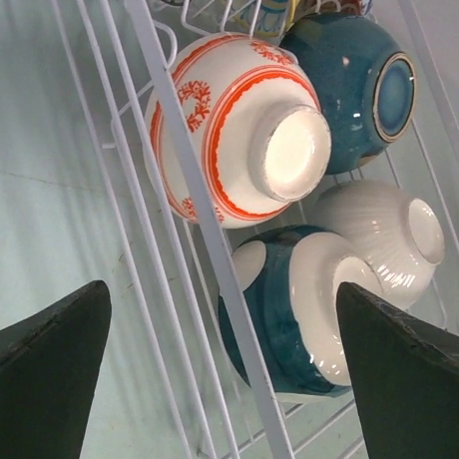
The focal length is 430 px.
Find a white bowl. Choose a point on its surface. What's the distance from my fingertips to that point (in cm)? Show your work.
Where the fingertips would meet: at (220, 292), depth ≈ 14.9 cm
White bowl: at (385, 220), depth ≈ 31.3 cm
Forward = object depth - fingertip depth = 31.3 - 14.9 = 16.4 cm
Right of the fingertips ≈ 11.9 cm
Down from the fingertips ≈ -3.3 cm
Distance = √(forward² + right² + down²) = √(16.4² + 11.9² + (-3.3)²) = 20.5 cm
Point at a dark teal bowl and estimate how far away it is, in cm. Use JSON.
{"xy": [355, 64], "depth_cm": 27.7}
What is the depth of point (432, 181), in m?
0.580
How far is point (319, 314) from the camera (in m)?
0.232
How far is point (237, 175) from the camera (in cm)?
21.3
